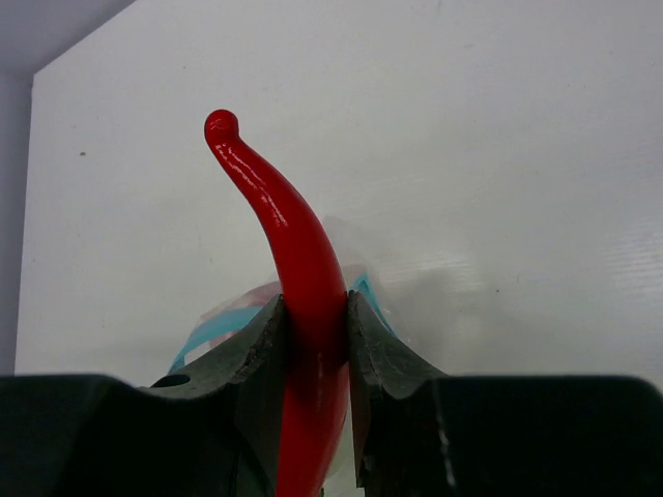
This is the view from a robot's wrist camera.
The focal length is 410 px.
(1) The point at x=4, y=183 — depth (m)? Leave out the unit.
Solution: 0.620
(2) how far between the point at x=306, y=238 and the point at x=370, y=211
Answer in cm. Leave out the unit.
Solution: 19.0
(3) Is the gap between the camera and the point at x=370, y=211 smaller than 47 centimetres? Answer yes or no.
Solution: Yes.
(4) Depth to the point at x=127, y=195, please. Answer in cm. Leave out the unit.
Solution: 47.4
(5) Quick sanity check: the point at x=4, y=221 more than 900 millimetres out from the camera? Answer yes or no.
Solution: No.
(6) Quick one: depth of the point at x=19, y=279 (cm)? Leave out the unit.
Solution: 60.7
